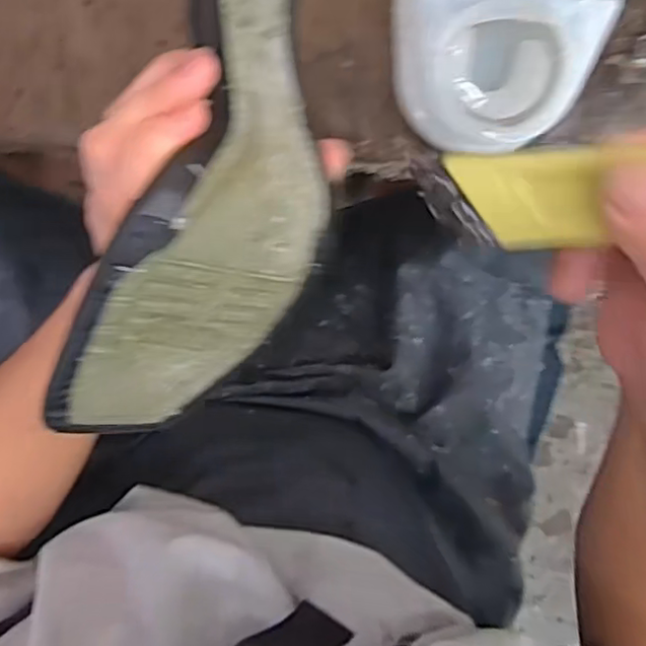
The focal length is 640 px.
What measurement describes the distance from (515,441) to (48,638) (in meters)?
0.387

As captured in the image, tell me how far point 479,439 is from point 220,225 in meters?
0.394

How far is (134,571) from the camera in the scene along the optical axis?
0.319 meters

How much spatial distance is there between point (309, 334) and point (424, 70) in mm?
285

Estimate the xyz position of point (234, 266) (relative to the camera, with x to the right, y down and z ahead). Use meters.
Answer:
(-0.031, -0.021, 0.215)

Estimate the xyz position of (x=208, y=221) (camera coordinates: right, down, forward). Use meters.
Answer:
(-0.038, -0.033, 0.198)

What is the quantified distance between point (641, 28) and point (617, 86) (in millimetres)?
34

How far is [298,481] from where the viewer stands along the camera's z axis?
42.2 centimetres

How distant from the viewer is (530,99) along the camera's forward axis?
0.339 meters

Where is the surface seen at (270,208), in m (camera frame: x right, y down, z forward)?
(-0.019, -0.040, 0.212)

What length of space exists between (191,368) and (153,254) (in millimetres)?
57

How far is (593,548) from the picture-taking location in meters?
0.380

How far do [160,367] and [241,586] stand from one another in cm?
15.2

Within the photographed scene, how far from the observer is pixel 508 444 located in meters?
0.557

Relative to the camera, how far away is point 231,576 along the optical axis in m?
0.333

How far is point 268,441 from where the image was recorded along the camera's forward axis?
453 millimetres

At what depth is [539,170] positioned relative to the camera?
222 mm

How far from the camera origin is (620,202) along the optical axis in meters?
0.214
